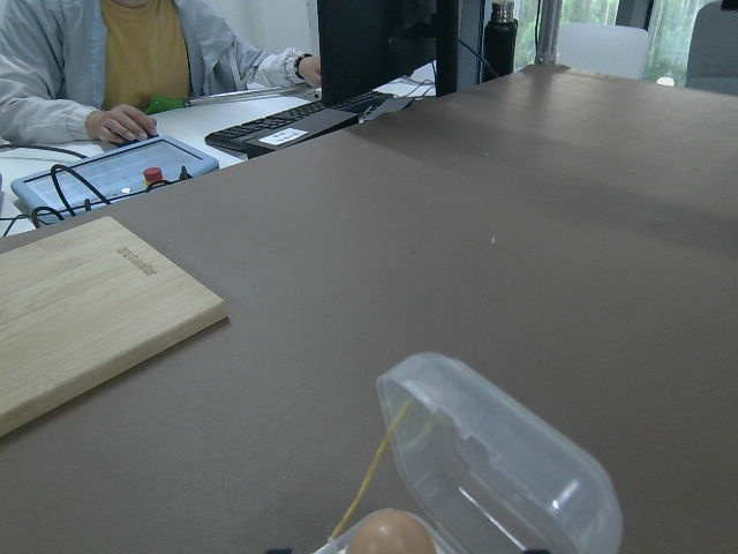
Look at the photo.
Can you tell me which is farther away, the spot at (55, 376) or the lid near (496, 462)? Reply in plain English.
From the camera's viewpoint, the farther of the spot at (55, 376) and the lid near (496, 462) is the spot at (55, 376).
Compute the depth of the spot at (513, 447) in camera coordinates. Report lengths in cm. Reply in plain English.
The spot at (513, 447) appears at a camera distance of 28.0 centimeters.
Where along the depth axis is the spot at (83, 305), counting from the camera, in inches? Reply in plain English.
The spot at (83, 305) appears at a camera distance of 18.0 inches.
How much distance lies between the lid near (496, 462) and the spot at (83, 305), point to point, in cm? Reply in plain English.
The spot at (83, 305) lies at a distance from the lid near (496, 462) of about 36.6 centimeters.
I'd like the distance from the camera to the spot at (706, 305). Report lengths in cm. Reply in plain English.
Measured from the camera, the spot at (706, 305) is 45.2 centimeters away.
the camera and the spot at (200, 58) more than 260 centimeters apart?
Nope
